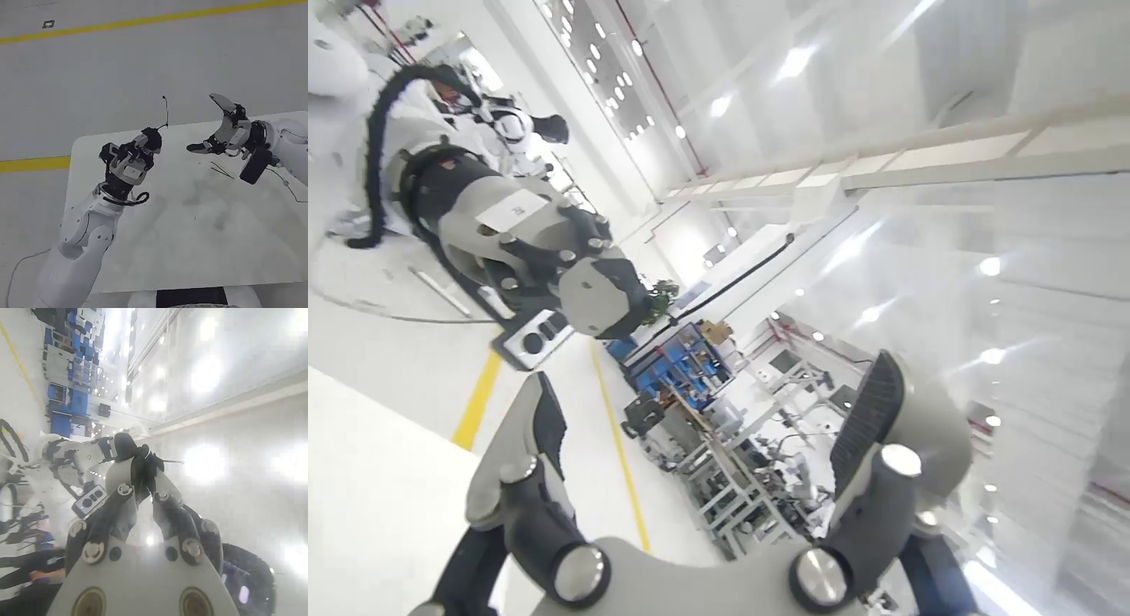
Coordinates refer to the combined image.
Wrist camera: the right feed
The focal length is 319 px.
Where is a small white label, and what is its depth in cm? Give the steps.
Position in the image: (511, 210)
Edge pixels: (487, 226), (536, 195)
Size in the image = sqrt((536 - 487)^2 + (226 - 195)^2) = 58 px
Real size ≈ 3.7 cm
Distance = focal length * real size / size in the image = 319 * 3.7 / 58 = 20.3 cm
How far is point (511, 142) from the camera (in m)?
2.286
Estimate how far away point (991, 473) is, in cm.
975.2
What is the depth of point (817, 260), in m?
6.667
